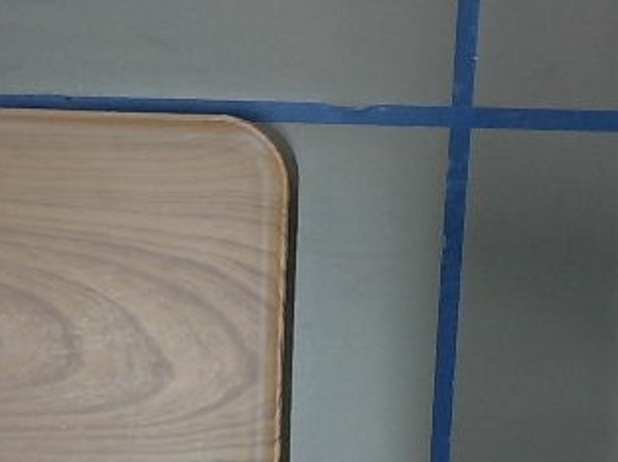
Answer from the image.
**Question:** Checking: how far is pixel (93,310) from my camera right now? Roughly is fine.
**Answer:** 47cm

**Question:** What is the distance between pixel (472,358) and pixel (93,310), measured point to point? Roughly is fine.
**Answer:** 19cm

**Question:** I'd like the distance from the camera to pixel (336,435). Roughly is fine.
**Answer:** 47cm

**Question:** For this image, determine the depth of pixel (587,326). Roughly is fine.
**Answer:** 45cm

